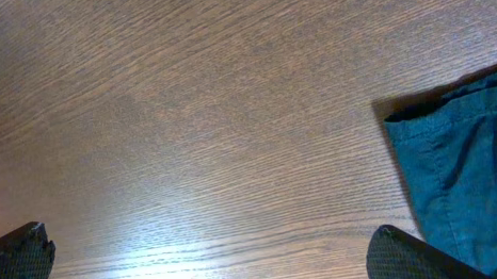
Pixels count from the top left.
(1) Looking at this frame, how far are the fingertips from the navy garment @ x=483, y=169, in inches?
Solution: About 7.5 inches.
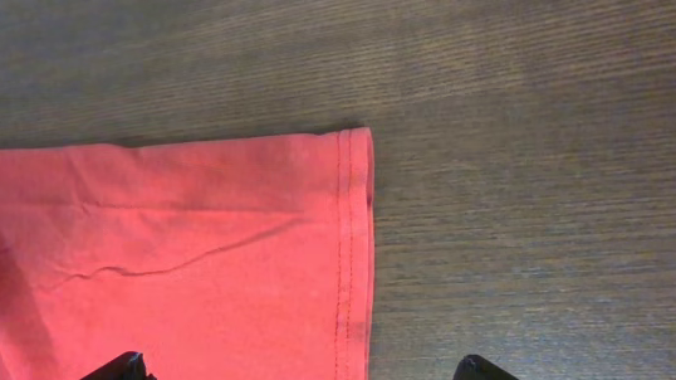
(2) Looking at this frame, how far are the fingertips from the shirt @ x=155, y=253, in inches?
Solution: About 6.0 inches.
